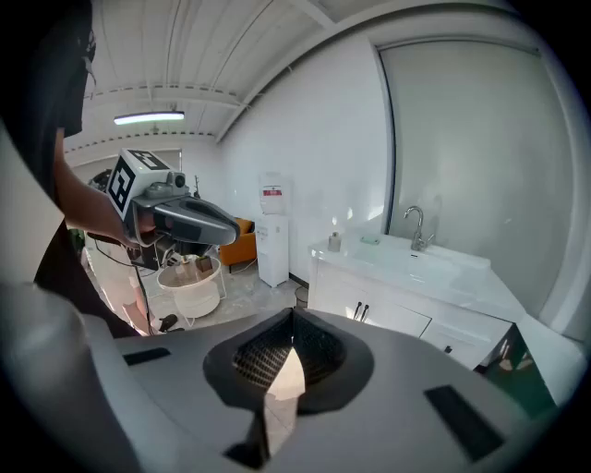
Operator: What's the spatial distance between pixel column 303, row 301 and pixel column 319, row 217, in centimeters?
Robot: ~72.2cm
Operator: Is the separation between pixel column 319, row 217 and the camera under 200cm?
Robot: yes
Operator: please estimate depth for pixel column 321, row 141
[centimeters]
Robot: It's 103.0cm away.
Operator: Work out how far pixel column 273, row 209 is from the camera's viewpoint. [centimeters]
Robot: It's roughly 146.5cm from the lens.
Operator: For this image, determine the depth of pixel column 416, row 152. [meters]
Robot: It's roughly 0.674m from the lens.
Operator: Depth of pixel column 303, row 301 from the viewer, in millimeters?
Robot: About 1057mm.
